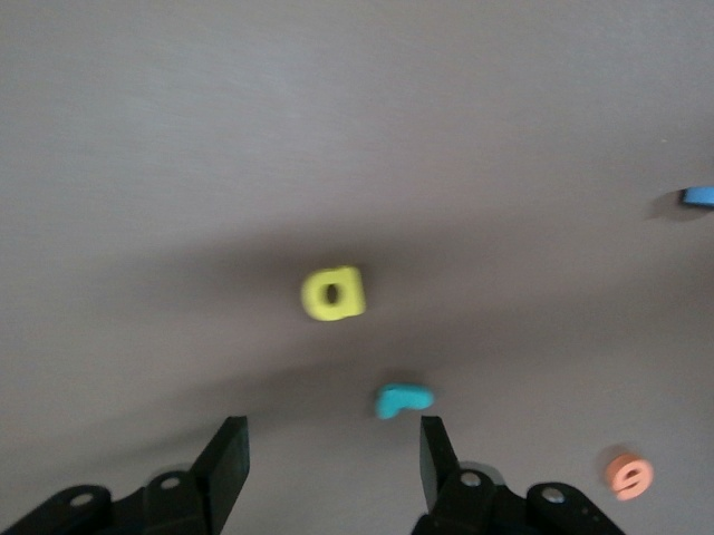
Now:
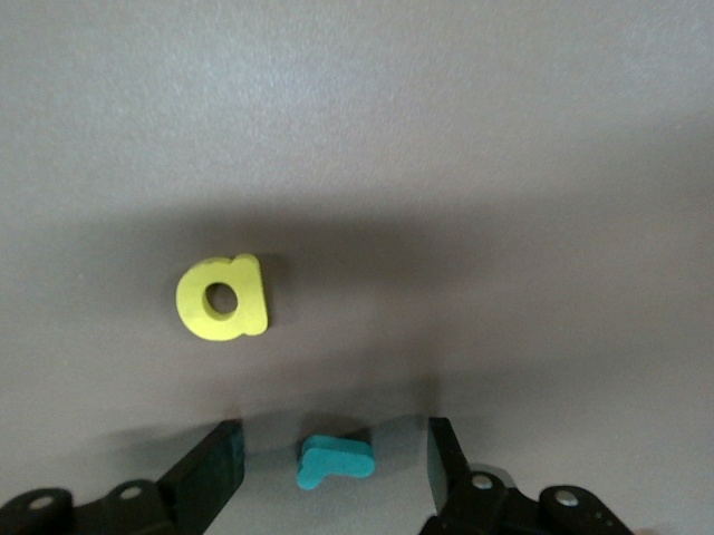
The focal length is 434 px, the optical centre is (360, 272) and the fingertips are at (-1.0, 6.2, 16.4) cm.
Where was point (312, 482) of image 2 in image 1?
[390, 412]
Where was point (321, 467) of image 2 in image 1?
[395, 403]
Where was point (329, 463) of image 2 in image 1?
[401, 400]
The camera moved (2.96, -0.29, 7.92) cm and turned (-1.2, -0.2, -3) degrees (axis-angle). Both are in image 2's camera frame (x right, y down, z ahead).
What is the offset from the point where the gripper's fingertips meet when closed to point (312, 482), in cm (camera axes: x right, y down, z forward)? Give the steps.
Match in image 1: (390, 412)
Lens distortion: small
Without the rotation = (390, 412) rotated by (1.2, 0.2, 3) degrees = (384, 403)
Shift in y = 403 - 482 = -79 px
Pixels from centre = 403 - 272 = 131 px
Depth = (focal length * move down - pixels from centre * move ahead) / shift = (434 * (-0.29) - 131 * 7.92) / (-79) = (-125.86 - 1037.52) / (-79) = -1163.38 / (-79) = 14.7 cm
Right of the camera = (x - centre x) * depth / focal length = (312 - 360) * 14.7 / 434 = -1.6 cm
Down from the camera = (y - centre y) * depth / focal length = (482 - 272) * 14.7 / 434 = 7.1 cm
Offset = (right, down, depth) - fingertips = (-1.6, 7.1, 14.7) - (-1.0, 6.2, 16.4) = (-0.6, 0.9, -1.7) cm
Would closing now pinch that exact spot? yes
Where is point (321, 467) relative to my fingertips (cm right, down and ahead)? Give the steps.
Match in image 1: (395, 403)
Lens distortion: small
Without the rotation = (395, 403) rotated by (1.2, 0.2, 3) degrees = (390, 395)
Shift in y = 395 - 467 = -72 px
Pixels from centre = 395 - 272 = 123 px
Depth = (focal length * move down - pixels from centre * move ahead) / shift = (434 * (-0.29) - 123 * 7.92) / (-72) = (-125.86 - 974.16) / (-72) = -1100.02 / (-72) = 15.3 cm
Right of the camera = (x - centre x) * depth / focal length = (321 - 360) * 15.3 / 434 = -1.4 cm
Down from the camera = (y - centre y) * depth / focal length = (467 - 272) * 15.3 / 434 = 6.9 cm
Offset = (right, down, depth) - fingertips = (-1.4, 6.9, 15.3) - (-1.0, 6.2, 16.4) = (-0.4, 0.7, -1.1) cm
Would closing now pinch that exact spot? yes
